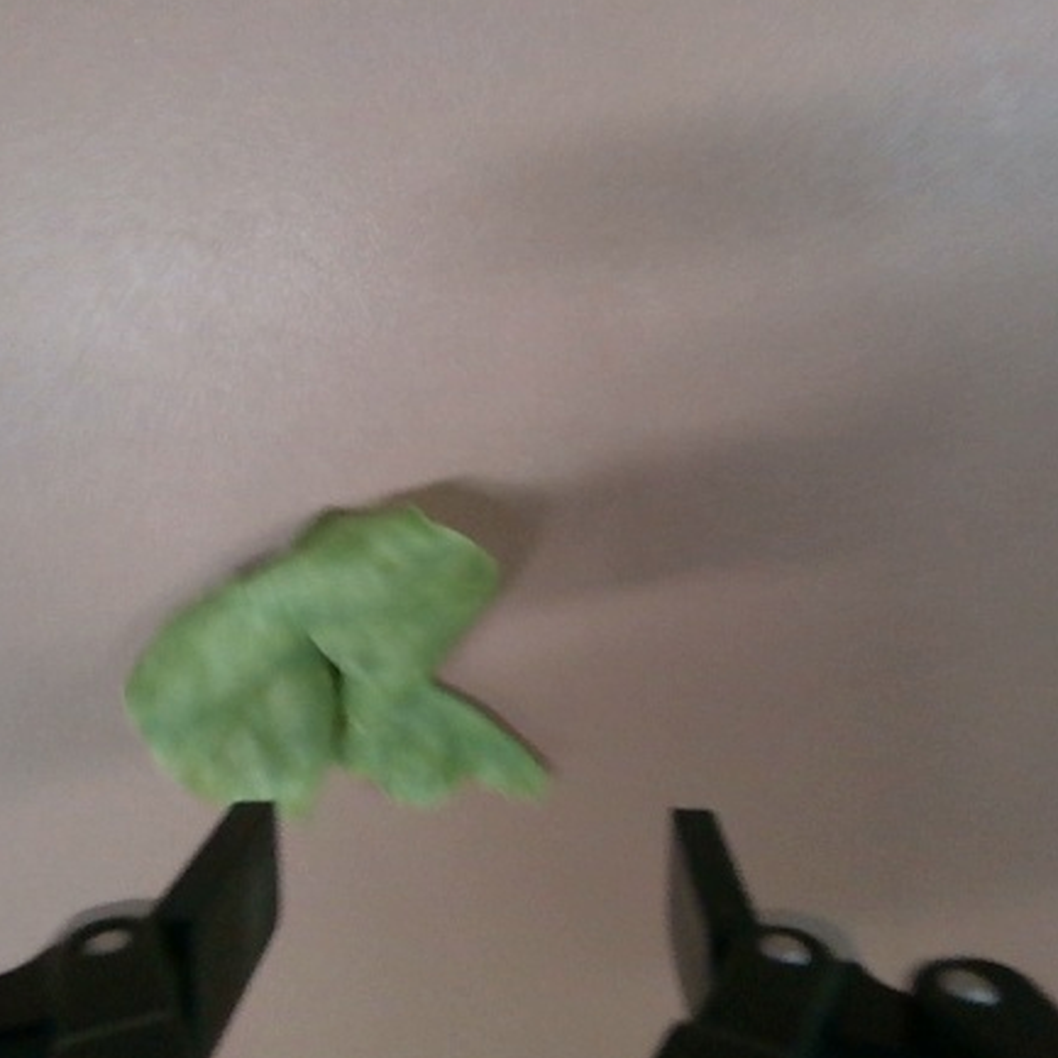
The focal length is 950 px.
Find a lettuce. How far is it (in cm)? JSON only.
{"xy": [340, 668], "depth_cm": 26.6}
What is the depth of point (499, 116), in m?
0.25
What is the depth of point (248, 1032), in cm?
31.6
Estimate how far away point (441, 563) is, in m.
0.25
